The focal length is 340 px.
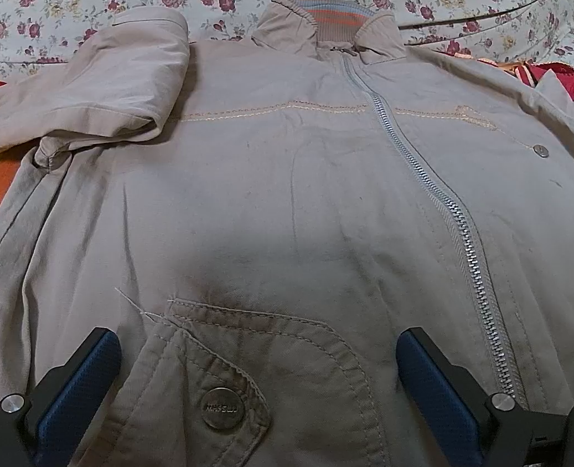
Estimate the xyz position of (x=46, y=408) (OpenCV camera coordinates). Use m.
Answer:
(-0.057, 0.043, 0.059)

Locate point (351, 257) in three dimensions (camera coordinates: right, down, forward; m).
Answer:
(0.026, 0.010, 0.137)

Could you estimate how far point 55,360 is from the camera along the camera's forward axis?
10.1 centimetres

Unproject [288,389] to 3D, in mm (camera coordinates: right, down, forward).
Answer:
(1, 51, 103)

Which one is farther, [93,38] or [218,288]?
[93,38]

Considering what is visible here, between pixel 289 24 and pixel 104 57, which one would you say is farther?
pixel 289 24

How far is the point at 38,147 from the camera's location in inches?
6.58

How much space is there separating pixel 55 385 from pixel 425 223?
15.5cm

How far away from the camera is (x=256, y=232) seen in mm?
145

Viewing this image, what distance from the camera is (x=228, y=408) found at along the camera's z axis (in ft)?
0.328

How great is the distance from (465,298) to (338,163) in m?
0.096

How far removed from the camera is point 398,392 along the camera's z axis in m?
0.101

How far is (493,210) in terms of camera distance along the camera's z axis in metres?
0.158

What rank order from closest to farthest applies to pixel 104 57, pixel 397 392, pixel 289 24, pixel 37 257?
pixel 397 392
pixel 37 257
pixel 104 57
pixel 289 24

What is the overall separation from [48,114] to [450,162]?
0.244 meters

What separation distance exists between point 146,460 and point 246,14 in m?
0.420

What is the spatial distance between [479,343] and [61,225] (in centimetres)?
19.0

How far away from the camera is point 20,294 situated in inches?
4.32

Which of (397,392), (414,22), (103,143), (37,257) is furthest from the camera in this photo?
(414,22)

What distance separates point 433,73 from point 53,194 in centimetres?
33.0

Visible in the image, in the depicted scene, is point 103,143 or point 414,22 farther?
point 414,22

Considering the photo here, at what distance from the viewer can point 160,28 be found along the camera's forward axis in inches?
8.87

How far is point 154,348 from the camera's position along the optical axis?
10.8 centimetres
